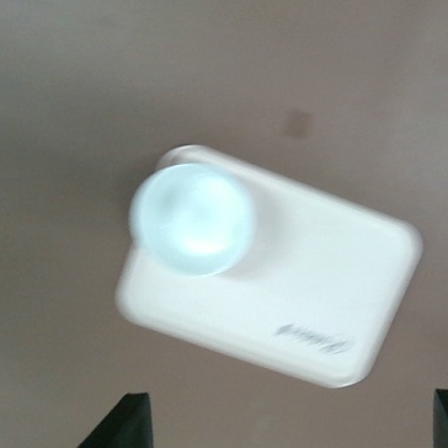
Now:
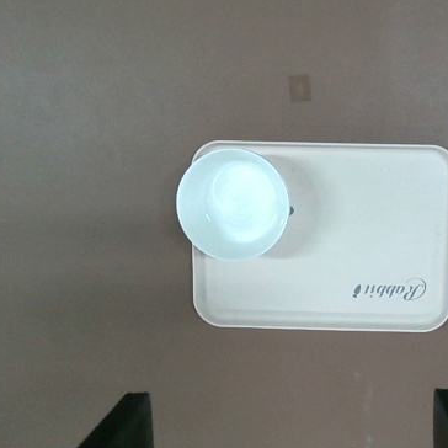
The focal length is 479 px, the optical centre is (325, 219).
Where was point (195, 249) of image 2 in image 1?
[139, 242]
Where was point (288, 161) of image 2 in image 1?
[262, 190]
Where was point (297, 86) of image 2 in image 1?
[295, 121]
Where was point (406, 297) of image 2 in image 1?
[328, 349]
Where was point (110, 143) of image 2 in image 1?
[86, 106]
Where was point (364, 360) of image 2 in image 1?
[269, 393]
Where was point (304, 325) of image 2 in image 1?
[223, 345]
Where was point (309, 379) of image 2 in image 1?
[210, 395]
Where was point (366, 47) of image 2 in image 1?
[374, 109]
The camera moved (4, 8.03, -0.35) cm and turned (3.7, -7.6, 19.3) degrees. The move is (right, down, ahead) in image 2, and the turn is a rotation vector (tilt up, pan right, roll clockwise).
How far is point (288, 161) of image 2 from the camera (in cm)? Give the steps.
Same point in image 1: (262, 190)
Lens distortion: small
With the camera's turn undone = (262, 190) rotated by (-3.7, 7.6, -19.3) degrees = (324, 232)
Disparity in y = 232 - 161 = 71 px
Pixels from centre = 232 - 219 = 13 px
Depth = (focal length × move down - pixels from centre × move ahead) / disparity = (479 × 8.03 - 13 × (-0.35)) / 71 = (3846.37 - (-4.55)) / 71 = 3850.92 / 71 = 54.2 cm
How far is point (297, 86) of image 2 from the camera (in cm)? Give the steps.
Same point in image 1: (295, 121)
Lens distortion: small
With the camera's turn undone = (295, 121) rotated by (-3.7, 7.6, -19.3) degrees = (332, 157)
Disparity in y = 157 - 86 = 71 px
Pixels from centre = 157 - 219 = -62 px
Depth = (focal length × move down - pixels from centre × move ahead) / disparity = (479 × 8.03 - (-62) × (-0.35)) / 71 = (3846.37 - 21.7) / 71 = 3824.67 / 71 = 53.9 cm
